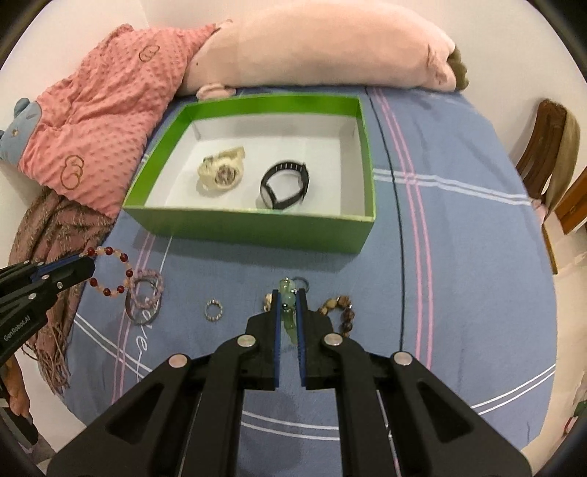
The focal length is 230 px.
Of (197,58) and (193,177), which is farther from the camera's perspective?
(197,58)

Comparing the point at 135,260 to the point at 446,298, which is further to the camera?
the point at 135,260

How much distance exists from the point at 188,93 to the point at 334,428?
680mm

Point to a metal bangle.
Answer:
[143,301]

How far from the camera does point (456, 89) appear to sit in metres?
0.388

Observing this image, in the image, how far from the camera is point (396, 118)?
34.6 centimetres

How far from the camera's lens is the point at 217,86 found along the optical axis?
392mm

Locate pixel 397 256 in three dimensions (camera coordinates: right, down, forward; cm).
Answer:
(12.1, 1.9, 23.4)

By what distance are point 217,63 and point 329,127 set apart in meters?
0.314

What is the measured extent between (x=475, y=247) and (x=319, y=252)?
0.215 m

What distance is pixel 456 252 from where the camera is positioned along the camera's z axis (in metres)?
0.227

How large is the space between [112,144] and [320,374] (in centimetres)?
43.7

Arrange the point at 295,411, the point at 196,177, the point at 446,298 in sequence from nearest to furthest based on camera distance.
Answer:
the point at 295,411
the point at 446,298
the point at 196,177

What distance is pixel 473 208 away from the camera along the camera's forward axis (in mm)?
251

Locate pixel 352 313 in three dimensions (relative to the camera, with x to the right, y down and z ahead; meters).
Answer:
(0.061, 0.072, 0.206)

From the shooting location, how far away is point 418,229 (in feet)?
0.808

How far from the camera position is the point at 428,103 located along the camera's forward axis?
1.226 ft

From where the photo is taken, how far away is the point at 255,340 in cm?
7.5
